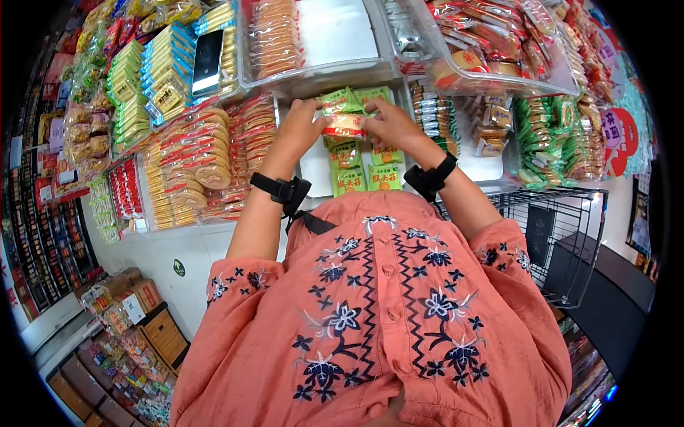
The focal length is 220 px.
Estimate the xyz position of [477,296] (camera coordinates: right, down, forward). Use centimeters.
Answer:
(12.7, 7.3, 14.7)

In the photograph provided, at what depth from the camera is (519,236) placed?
0.241 meters

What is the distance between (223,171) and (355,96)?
0.349 m

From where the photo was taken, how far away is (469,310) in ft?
0.451

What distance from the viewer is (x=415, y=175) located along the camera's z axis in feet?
1.214

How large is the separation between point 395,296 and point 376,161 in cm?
38.3

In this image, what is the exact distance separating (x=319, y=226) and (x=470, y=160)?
0.440 meters

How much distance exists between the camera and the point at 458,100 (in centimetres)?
45.2

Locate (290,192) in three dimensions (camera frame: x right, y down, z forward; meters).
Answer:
(-0.065, -0.033, 0.367)

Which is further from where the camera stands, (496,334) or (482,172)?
(482,172)

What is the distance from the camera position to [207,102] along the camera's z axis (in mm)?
357

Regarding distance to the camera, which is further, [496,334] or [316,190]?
[316,190]

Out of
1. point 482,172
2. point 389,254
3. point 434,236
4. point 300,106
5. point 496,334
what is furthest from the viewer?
point 482,172

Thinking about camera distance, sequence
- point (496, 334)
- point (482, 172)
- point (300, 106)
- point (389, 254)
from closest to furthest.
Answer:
point (496, 334)
point (389, 254)
point (300, 106)
point (482, 172)

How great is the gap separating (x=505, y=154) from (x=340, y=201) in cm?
54.5

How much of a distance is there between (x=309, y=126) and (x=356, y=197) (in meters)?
0.145

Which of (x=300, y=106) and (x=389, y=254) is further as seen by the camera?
(x=300, y=106)

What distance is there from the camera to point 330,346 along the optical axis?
14.0cm

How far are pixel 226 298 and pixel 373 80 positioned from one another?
1.779 ft

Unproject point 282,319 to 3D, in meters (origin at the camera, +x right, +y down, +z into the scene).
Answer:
(-0.039, 0.090, 0.165)

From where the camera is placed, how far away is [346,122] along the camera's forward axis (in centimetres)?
41.3

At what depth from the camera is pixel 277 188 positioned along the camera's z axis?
1.084 ft

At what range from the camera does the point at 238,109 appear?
45.6 cm
